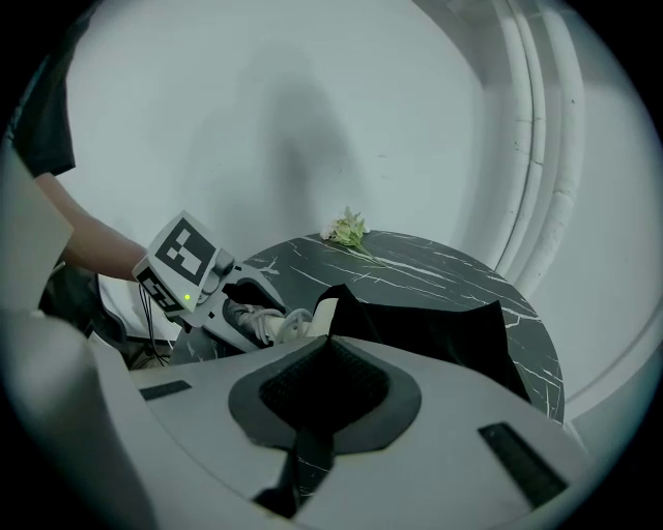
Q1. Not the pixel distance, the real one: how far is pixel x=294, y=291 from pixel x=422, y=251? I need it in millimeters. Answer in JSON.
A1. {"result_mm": 402}

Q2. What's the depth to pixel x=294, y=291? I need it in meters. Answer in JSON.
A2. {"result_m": 0.315}

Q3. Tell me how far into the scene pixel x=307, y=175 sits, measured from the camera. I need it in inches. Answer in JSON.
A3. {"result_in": 19.2}

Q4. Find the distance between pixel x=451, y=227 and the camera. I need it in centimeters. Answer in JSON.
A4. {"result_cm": 67.8}

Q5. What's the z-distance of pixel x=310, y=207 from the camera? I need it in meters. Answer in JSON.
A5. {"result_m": 0.543}

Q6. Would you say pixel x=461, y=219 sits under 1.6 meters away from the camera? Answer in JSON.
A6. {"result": true}

